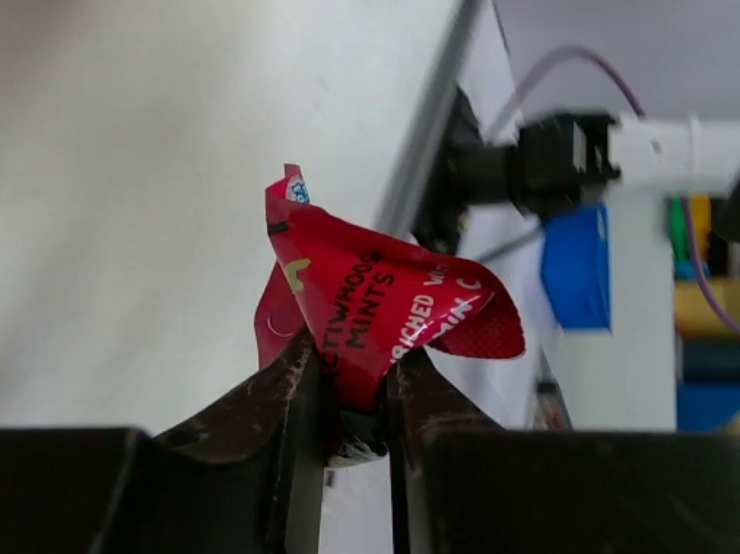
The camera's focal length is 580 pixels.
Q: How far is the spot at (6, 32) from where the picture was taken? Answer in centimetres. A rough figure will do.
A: Around 20 cm
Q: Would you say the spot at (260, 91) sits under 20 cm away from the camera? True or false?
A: False
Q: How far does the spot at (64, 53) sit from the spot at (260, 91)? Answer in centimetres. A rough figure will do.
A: Around 12 cm
